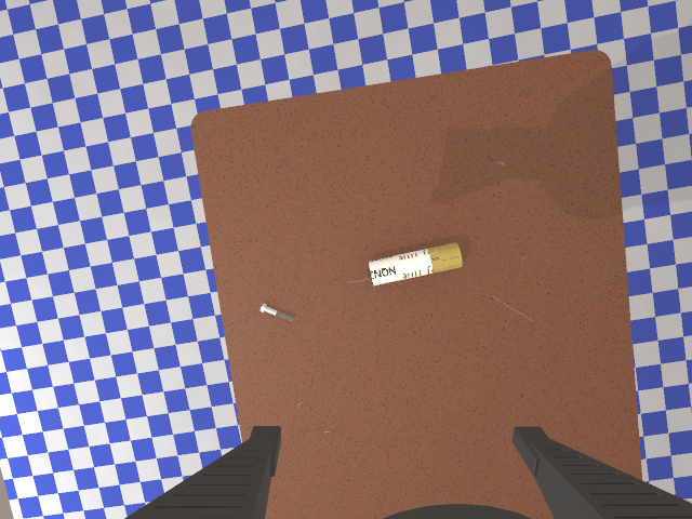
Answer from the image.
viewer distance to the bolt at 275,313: 30.8 centimetres
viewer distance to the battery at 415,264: 28.5 centimetres
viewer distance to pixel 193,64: 29.9 centimetres
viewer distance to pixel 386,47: 29.0 centimetres
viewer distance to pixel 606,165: 28.9 centimetres
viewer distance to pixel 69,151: 31.0 centimetres
